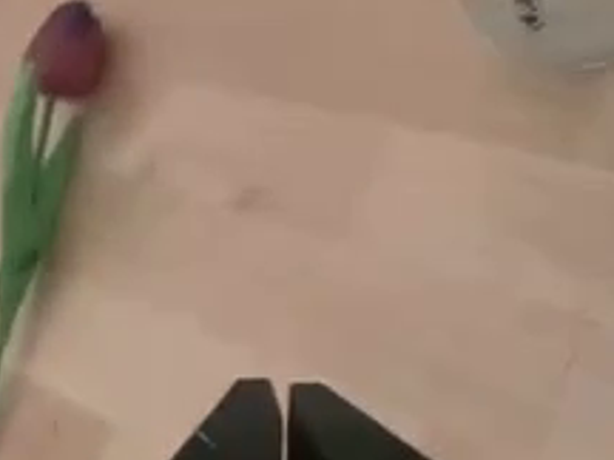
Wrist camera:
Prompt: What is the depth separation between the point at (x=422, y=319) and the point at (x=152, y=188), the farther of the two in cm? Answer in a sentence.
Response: The depth gap between the point at (x=422, y=319) and the farther point at (x=152, y=188) is 6.2 cm.

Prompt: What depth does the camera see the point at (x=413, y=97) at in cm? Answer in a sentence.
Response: Seen from the camera, the point at (x=413, y=97) lies at a depth of 33.2 cm.

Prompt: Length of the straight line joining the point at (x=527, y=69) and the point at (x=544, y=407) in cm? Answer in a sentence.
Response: The distance separating the point at (x=527, y=69) and the point at (x=544, y=407) is roughly 11.3 cm.

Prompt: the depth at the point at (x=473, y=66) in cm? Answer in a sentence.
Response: From the look of it, the point at (x=473, y=66) is 32.7 cm from the camera.

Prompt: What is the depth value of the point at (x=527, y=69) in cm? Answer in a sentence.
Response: The point at (x=527, y=69) appears at a camera distance of 32.0 cm.

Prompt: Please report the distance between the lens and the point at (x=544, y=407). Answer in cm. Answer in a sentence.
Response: From the viewpoint of this photo, the point at (x=544, y=407) is 28.8 cm away.

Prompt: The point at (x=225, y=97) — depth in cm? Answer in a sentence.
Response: The image puts the point at (x=225, y=97) at a depth of 36.5 cm.

